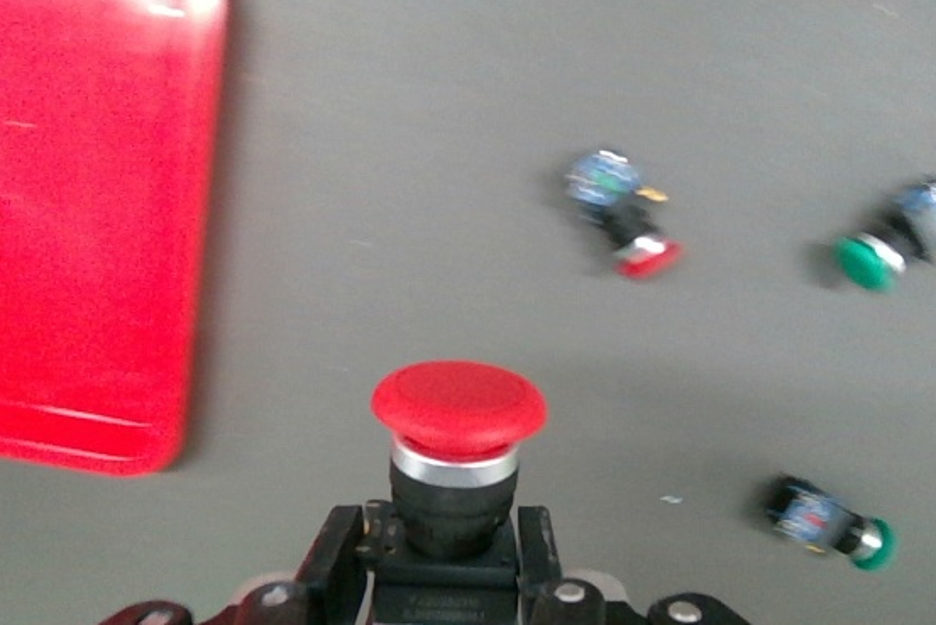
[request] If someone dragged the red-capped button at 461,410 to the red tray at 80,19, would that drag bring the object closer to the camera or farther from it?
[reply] Farther.
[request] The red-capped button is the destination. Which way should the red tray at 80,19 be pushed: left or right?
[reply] Right.
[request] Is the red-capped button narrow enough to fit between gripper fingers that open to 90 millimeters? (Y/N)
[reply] Y.
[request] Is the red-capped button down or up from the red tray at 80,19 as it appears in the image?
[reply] Down.
